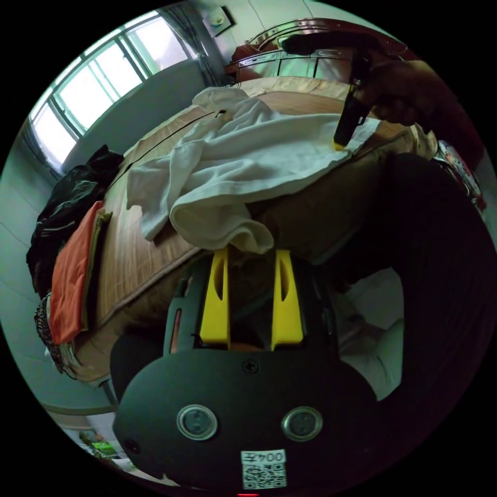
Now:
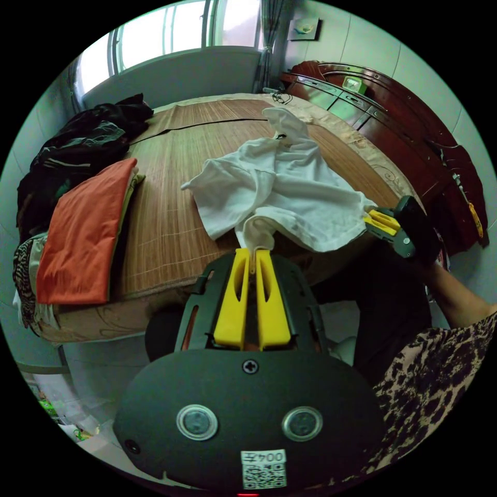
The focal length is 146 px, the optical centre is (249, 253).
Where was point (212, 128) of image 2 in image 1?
[165, 143]
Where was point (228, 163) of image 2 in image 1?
[153, 160]
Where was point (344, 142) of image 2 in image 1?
[304, 92]
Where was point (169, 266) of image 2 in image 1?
[116, 287]
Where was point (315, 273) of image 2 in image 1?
[300, 242]
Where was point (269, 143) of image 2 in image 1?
[205, 124]
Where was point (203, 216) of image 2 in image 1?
[141, 222]
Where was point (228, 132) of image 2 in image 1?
[177, 139]
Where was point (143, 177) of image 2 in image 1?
[110, 214]
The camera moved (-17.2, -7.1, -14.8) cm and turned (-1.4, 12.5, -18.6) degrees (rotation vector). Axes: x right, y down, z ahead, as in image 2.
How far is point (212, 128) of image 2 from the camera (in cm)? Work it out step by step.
Match in image 1: (165, 143)
Lens distortion: too large to triangulate
Estimated depth ≈ 66.8 cm
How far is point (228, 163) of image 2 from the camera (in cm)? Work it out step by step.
Match in image 1: (153, 160)
Lens distortion: too large to triangulate
Estimated depth ≈ 38.4 cm
